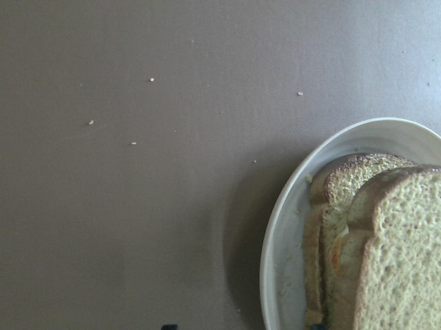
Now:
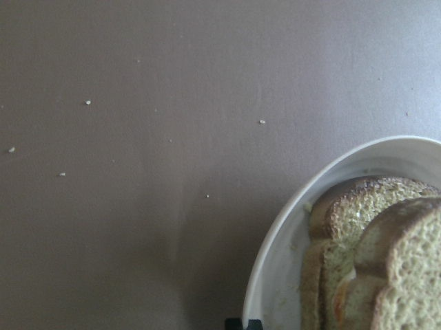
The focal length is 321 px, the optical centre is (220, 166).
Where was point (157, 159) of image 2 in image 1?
[211, 129]
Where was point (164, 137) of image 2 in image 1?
[216, 109]
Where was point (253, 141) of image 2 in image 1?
[292, 112]
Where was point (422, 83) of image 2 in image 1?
out of view
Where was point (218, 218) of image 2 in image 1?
[265, 180]
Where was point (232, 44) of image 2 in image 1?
[272, 22]
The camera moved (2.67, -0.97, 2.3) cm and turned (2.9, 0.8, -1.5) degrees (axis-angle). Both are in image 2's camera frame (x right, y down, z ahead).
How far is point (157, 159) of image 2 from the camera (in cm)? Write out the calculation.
Match in image 1: (211, 129)
Lens distortion: small
With the camera's turn undone = (211, 129) rotated by (-2.9, -0.8, 1.5) degrees = (207, 145)
Disparity in x = 207 - 157 = 50 px
Pixels from centre = 207 - 220 = -13 px
Depth = (focal length * move right - pixels from centre * move ahead) / disparity = (321 * 2.67 - (-13) * 2.3) / 50 = (857.07 - (-29.9)) / 50 = 886.97 / 50 = 17.7 cm
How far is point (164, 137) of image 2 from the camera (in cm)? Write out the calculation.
Match in image 1: (216, 109)
Lens distortion: small
With the camera's turn undone = (216, 109) rotated by (-2.9, -0.8, 1.5) degrees = (213, 125)
Disparity in x = 213 - 164 = 49 px
Pixels from centre = 213 - 220 = -7 px
Depth = (focal length * move right - pixels from centre * move ahead) / disparity = (321 * 2.67 - (-7) * 2.3) / 49 = (857.07 - (-16.1)) / 49 = 873.17 / 49 = 17.8 cm
